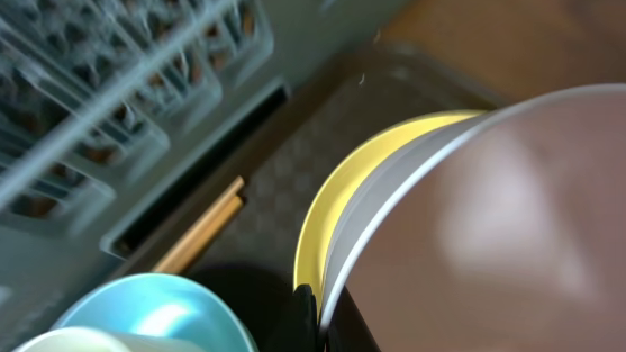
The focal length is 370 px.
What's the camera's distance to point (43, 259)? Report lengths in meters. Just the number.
0.186
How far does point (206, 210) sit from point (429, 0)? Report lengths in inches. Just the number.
9.0
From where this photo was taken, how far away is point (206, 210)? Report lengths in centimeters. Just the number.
23.6
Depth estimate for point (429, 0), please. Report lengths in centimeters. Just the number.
28.3
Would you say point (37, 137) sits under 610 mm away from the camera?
Yes
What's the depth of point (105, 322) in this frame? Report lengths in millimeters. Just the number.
194
